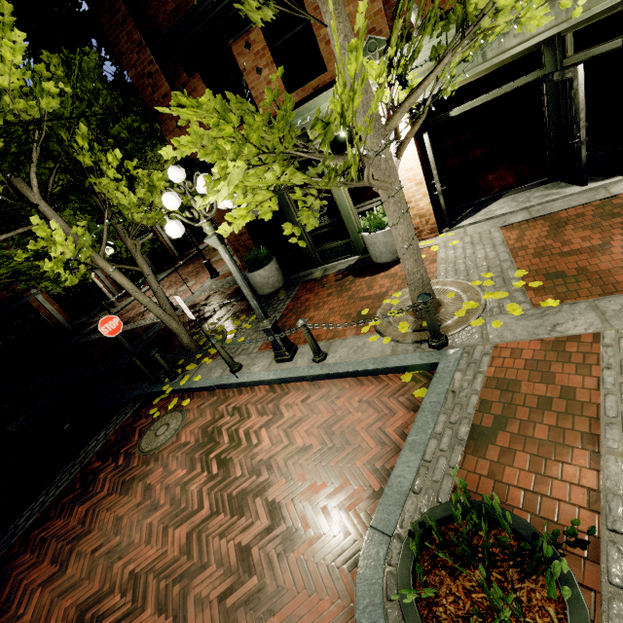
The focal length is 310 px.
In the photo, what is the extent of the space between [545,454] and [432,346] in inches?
73.8

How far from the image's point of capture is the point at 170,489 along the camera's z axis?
4676 millimetres

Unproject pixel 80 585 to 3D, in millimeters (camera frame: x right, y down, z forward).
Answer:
(-2943, 3488, 3965)

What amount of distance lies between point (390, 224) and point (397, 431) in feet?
9.39

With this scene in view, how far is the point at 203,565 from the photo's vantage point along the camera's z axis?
3486mm

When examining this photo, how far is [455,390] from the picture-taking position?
3.78 metres

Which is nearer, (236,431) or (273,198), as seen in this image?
(273,198)

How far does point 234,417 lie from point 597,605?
4700mm

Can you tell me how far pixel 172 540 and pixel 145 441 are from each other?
2.56 metres

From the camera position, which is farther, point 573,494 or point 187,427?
point 187,427

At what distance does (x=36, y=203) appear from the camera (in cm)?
553

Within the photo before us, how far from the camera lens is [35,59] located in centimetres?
613

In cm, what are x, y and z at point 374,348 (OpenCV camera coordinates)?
(103, 61, 511)

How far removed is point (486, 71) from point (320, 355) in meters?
6.79

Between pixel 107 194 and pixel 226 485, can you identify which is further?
pixel 107 194

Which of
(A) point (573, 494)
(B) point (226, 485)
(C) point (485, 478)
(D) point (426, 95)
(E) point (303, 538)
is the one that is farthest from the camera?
(D) point (426, 95)

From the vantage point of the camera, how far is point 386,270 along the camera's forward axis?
737 cm

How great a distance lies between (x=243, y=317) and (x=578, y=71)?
8.50 metres

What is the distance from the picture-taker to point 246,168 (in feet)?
10.0

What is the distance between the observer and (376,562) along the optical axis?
2680 mm

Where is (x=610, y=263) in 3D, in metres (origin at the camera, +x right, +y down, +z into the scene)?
(4.27, -0.69, 4.45)

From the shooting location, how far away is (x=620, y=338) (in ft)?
11.2

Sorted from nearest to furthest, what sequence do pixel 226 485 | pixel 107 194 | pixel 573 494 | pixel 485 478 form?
pixel 573 494 < pixel 485 478 < pixel 226 485 < pixel 107 194
